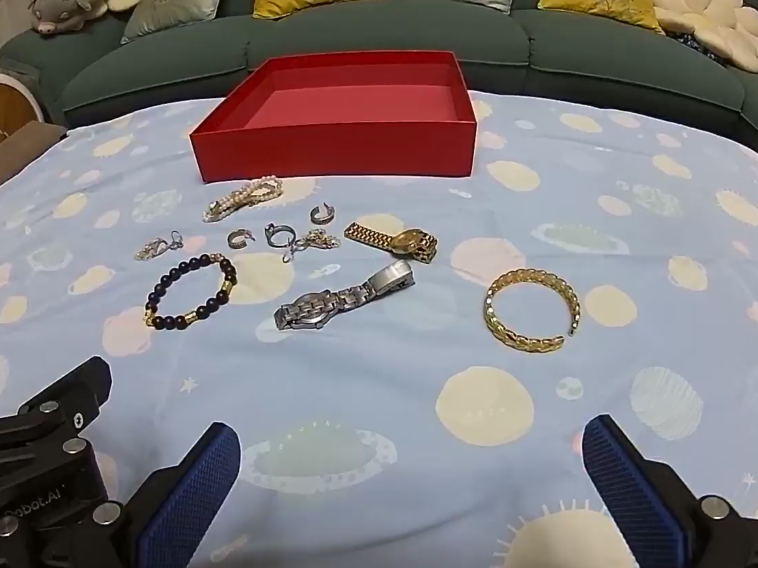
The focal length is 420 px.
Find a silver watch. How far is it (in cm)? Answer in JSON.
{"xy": [310, 309], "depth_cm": 23.2}
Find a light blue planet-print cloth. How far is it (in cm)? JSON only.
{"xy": [412, 562], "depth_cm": 14.5}
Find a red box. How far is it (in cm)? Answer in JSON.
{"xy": [287, 97], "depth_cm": 47.1}
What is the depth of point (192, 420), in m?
0.185
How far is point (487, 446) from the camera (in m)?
0.181
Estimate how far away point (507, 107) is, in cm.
44.6
